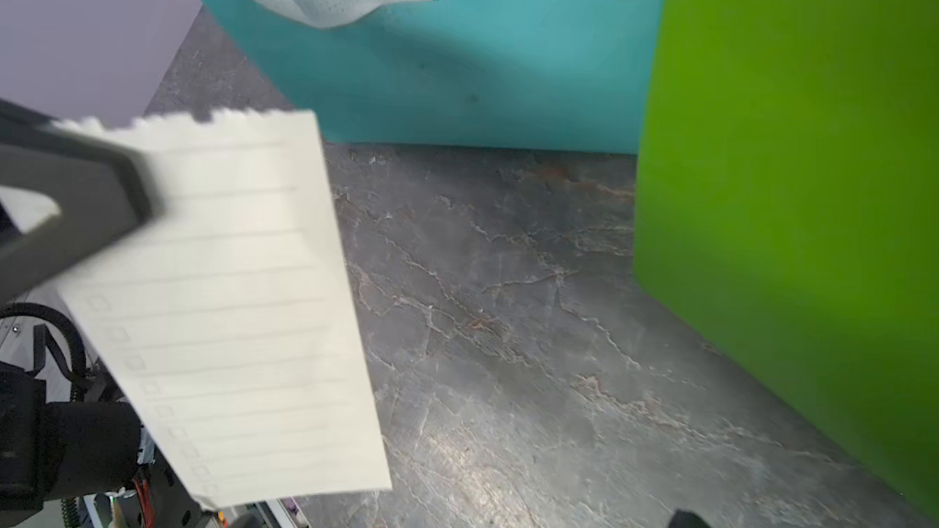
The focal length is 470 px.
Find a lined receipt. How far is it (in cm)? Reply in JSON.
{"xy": [214, 310], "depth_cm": 11.9}
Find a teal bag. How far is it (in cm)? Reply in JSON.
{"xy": [512, 63], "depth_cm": 20.8}
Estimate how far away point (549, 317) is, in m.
0.245
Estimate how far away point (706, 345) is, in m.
0.207
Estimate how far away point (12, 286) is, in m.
0.104
